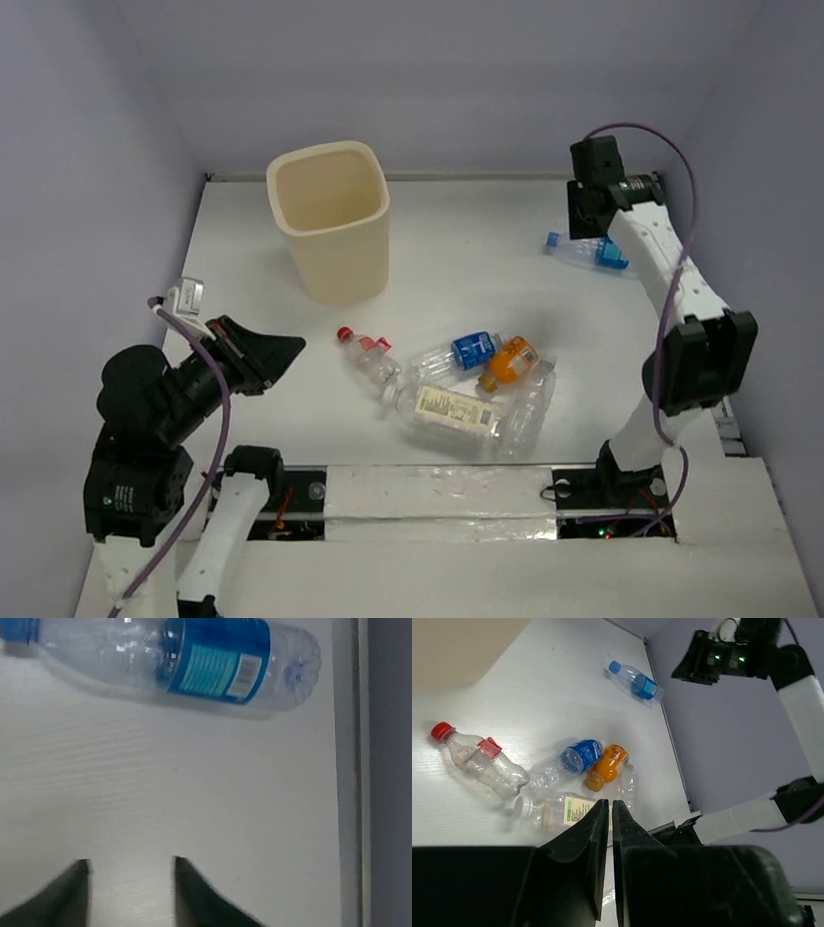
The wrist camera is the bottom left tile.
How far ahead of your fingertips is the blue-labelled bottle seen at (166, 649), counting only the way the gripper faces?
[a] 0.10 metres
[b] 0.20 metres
b
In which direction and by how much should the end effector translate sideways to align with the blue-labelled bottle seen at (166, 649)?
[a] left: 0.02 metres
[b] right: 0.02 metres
b
